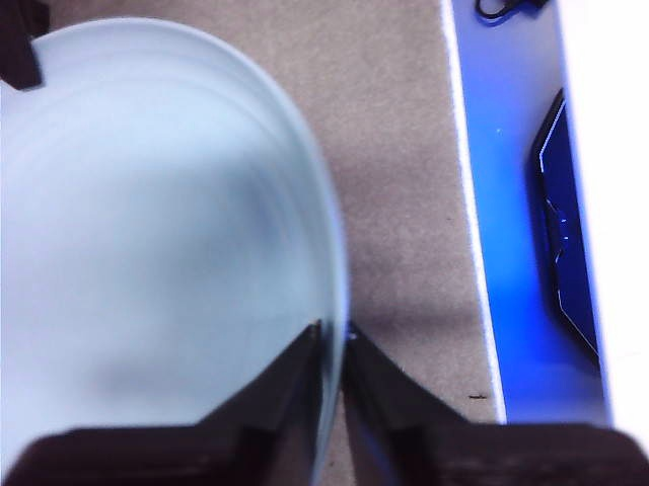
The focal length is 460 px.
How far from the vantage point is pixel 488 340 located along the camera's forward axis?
0.767 feet

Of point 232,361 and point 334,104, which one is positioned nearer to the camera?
point 232,361

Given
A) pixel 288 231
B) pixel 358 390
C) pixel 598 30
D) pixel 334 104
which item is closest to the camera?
pixel 358 390

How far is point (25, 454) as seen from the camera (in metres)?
0.054

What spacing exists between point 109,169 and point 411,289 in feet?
0.510

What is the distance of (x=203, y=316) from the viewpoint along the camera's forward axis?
17.8 cm

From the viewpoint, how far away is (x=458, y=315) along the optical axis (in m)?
0.238

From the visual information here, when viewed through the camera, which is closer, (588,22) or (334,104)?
(588,22)

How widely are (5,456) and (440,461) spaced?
0.644 ft

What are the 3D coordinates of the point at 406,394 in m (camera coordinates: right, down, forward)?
(0.014, 0.029, 0.089)

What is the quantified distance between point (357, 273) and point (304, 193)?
5.6 cm

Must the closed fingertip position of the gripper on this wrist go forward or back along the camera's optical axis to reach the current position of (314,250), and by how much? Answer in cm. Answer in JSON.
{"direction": "forward", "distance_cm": 3.8}

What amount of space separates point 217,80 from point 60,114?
0.065 metres

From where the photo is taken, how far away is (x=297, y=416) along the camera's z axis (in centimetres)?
8.8

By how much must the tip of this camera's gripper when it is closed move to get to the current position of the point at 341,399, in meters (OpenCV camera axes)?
(0.005, 0.062, 0.130)

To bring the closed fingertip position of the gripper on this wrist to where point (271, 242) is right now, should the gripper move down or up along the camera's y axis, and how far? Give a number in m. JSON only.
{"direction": "up", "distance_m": 0.027}

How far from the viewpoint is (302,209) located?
17.0cm

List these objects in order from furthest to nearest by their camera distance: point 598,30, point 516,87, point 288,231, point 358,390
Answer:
point 516,87 > point 598,30 > point 288,231 > point 358,390

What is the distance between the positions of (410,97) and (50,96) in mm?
167

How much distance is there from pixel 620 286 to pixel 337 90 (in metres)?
0.178

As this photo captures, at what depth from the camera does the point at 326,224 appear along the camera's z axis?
0.794 ft

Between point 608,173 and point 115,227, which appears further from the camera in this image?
point 608,173

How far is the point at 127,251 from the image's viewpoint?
0.604 ft

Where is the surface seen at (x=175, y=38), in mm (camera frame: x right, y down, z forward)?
(-57, -76, 170)

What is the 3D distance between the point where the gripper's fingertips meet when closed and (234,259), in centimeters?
6.0

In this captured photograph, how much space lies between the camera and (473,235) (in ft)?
0.774

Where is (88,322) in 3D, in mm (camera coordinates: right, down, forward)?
(-97, 32, 185)
